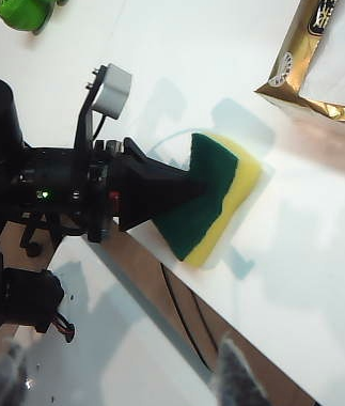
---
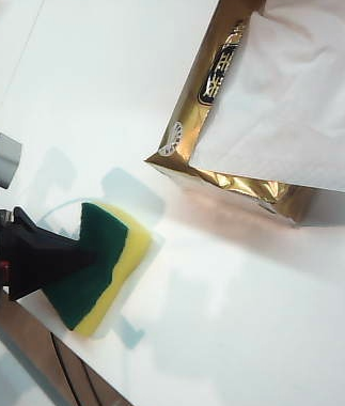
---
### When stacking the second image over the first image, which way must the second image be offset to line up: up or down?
up

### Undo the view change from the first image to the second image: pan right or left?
left

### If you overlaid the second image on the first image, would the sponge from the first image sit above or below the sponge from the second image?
above

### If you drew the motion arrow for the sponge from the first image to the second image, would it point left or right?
left

